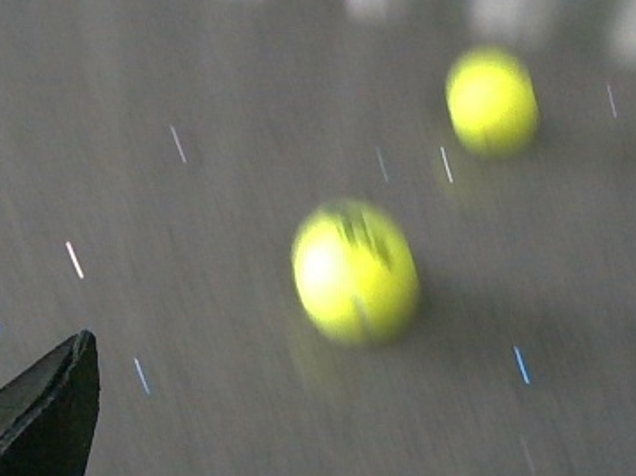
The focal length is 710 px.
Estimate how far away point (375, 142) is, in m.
0.555
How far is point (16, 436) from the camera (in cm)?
7.7
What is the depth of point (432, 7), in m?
0.713
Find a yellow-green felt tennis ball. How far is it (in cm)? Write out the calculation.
Pixel: (356, 270)
Opposite edges: (298, 286), (413, 257)
Size in the image = √((413 − 298)² + (286 − 257)²) = 119 px
True size ≈ 6.6 cm
Depth = focal length × true size ÷ size in the image = 710 × 6.6 ÷ 119 = 39.4 cm
